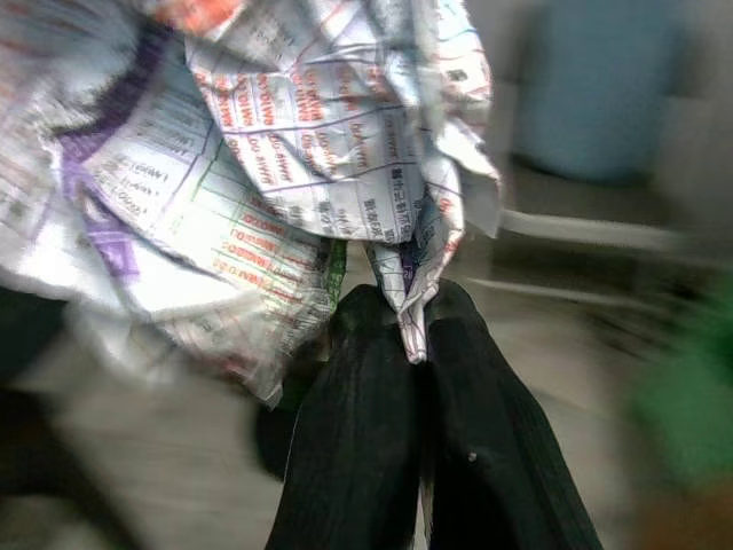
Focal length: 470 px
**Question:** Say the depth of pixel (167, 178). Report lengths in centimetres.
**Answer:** 9.5

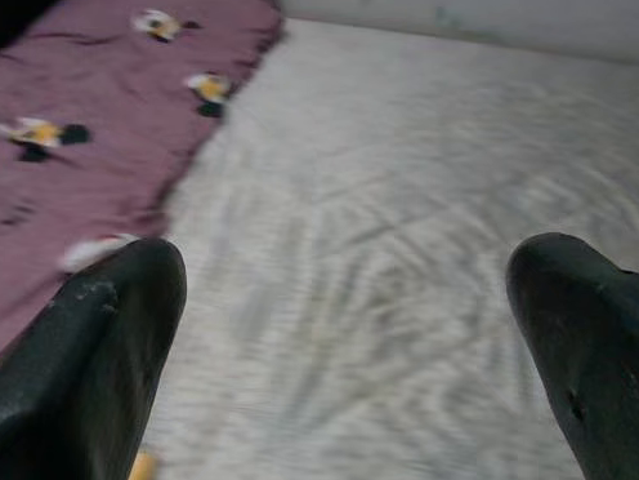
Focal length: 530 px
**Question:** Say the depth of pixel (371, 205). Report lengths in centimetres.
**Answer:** 72.6

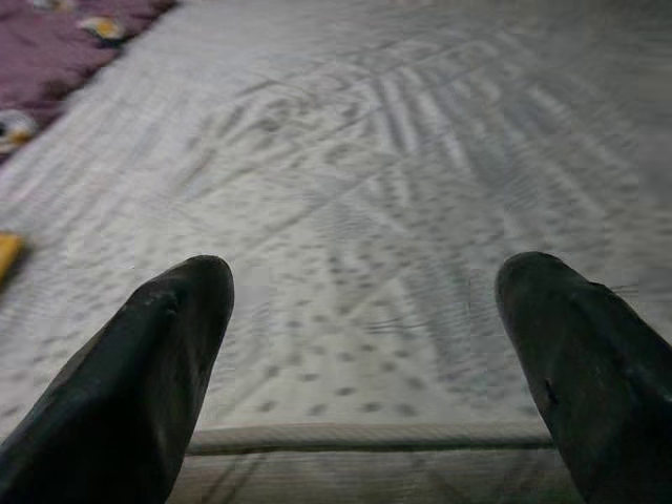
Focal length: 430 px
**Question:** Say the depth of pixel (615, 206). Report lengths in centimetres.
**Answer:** 34.9

